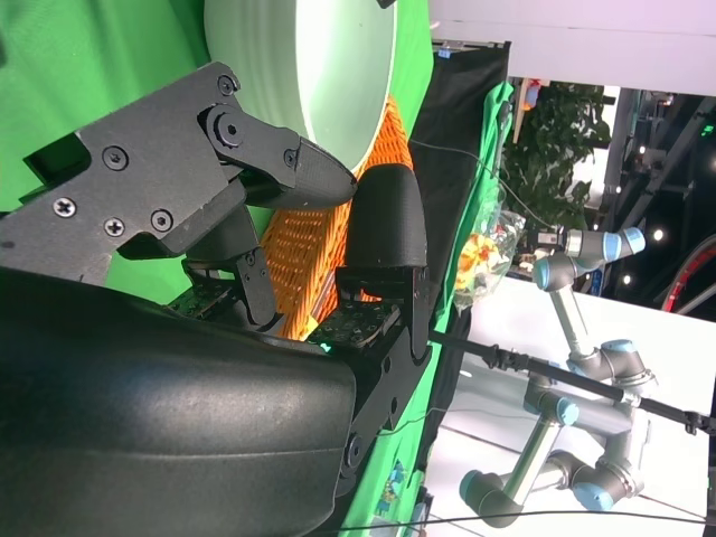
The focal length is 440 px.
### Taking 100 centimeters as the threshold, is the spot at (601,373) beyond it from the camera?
Yes

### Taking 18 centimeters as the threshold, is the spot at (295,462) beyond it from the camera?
No

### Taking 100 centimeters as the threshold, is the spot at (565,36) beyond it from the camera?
Yes

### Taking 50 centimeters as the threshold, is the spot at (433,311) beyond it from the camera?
Yes

